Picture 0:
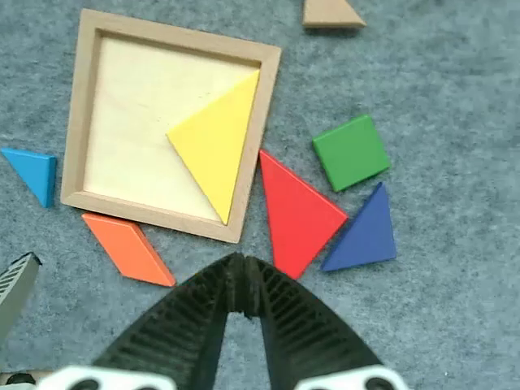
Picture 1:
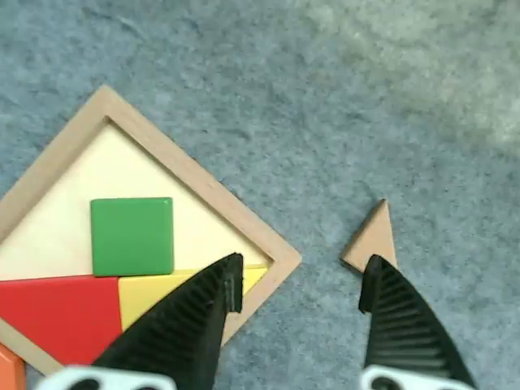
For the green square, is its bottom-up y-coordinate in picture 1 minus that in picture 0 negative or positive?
negative

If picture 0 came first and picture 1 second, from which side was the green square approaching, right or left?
right

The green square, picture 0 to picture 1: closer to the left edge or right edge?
left edge

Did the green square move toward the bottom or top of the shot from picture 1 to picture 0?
top

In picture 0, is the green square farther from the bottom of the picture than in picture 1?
yes

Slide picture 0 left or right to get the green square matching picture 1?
left

